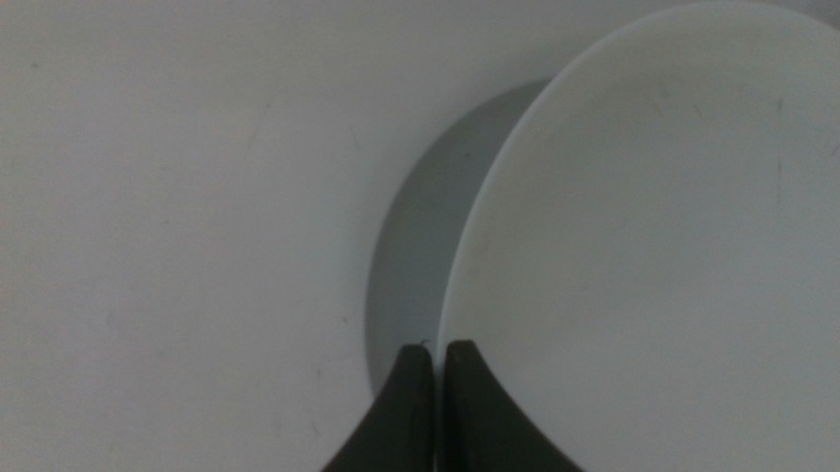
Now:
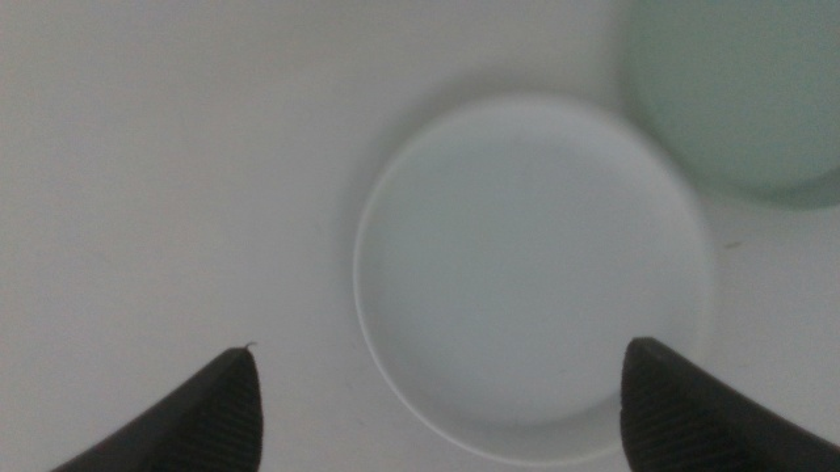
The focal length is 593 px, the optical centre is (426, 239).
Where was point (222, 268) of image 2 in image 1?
[197, 144]
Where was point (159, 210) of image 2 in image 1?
[132, 20]
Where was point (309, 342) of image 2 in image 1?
[283, 297]
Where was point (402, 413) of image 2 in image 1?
hidden
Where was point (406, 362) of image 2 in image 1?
hidden
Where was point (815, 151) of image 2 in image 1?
out of view
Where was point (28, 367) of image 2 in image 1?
out of view
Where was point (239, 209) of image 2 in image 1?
[252, 68]
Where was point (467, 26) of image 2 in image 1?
out of view
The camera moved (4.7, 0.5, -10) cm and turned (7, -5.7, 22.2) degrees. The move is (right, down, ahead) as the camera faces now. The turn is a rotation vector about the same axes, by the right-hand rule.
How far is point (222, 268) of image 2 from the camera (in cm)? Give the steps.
Match in image 1: (197, 144)
Lens distortion: small
Corrected for the turn = (197, 144) rotated by (-7, 5.7, -22.2) degrees = (257, 296)
Parallax in x = 257 − 222 = 35 px
Pixels from centre = 257 − 426 = -169 px
Depth = (focal length × move right − pixels from centre × move ahead) / parallax = (593 × 4.7 − (-169) × (-10)) / 35 = (2787.1 − 1690) / 35 = 1097.1 / 35 = 31.3 cm
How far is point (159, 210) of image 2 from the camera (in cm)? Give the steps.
Match in image 1: (132, 20)
Lens distortion: small
Corrected for the turn = (132, 20) rotated by (-7, 5.7, -22.2) degrees = (165, 211)
Parallax in x = 165 − 159 = 6 px, too small to triangulate
Estimated depth ≈ 31.8 cm
